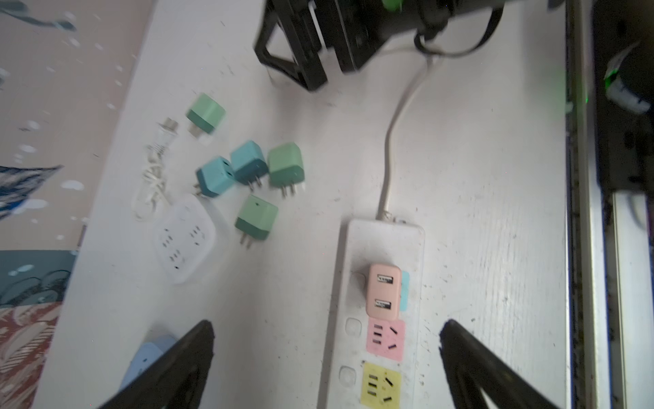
Which appears later when sweeping across the photo from right to left, the plug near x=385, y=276 or the white power strip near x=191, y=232?
A: the white power strip
B: the plug
A: the white power strip
Does the white power strip lie within pixel columns width / 2 to width?
A: no
B: yes
A: no
If a depth map placed the plug at the distance where the white power strip really is, would the mapped distance for the plug be too high or too low?
A: too high
B: too low
A: too high
Should an alarm that triggers when the plug is left of the gripper in the camera view stay silent?
A: yes
B: no
A: yes
